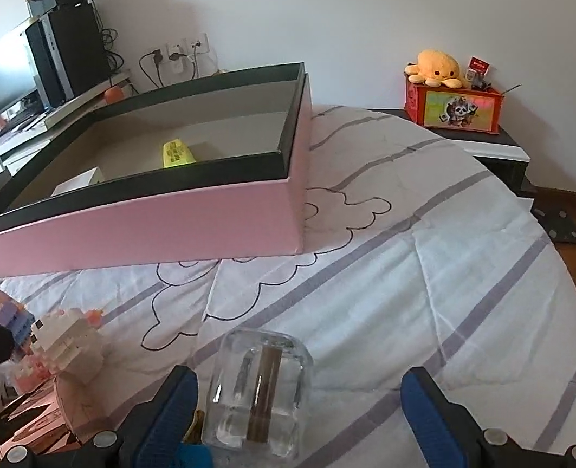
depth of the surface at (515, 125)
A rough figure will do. ~112 cm
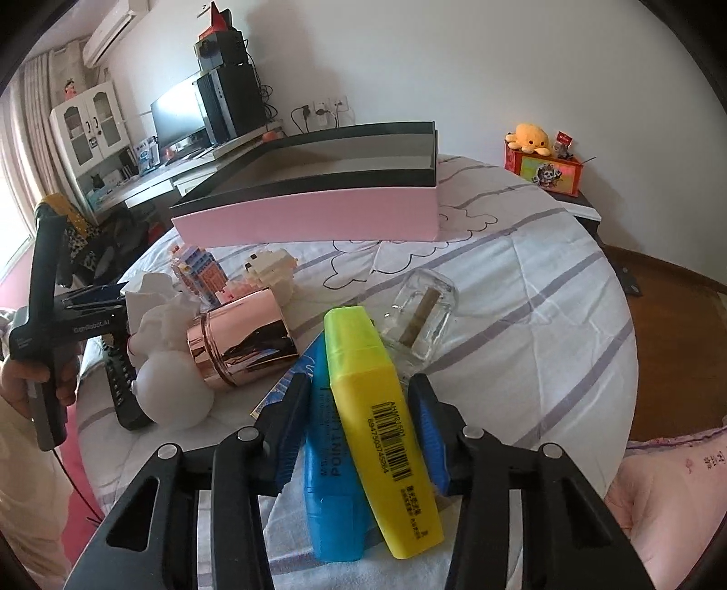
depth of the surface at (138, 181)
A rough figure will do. ~129 cm
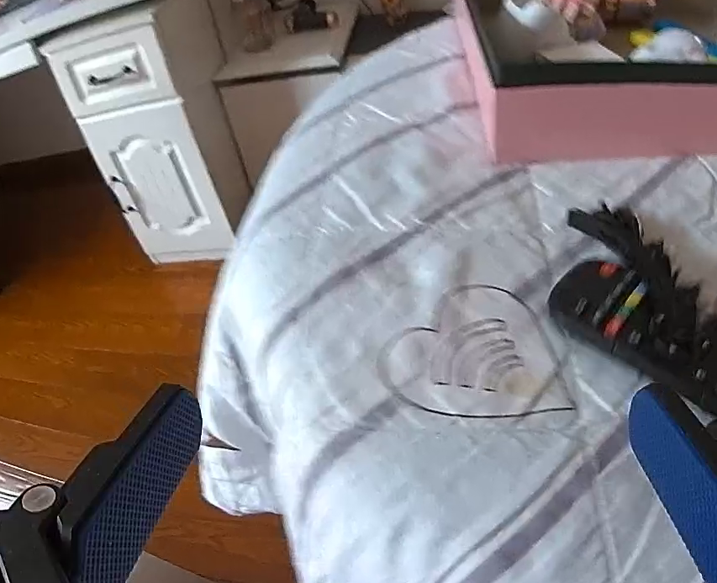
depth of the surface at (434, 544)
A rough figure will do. ~15 cm
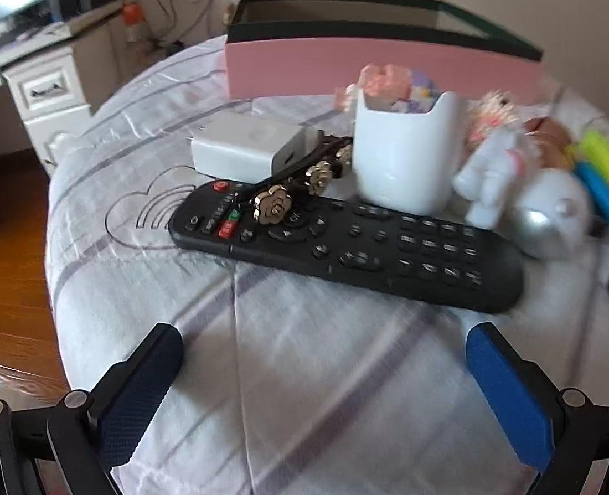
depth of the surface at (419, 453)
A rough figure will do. ~8 cm
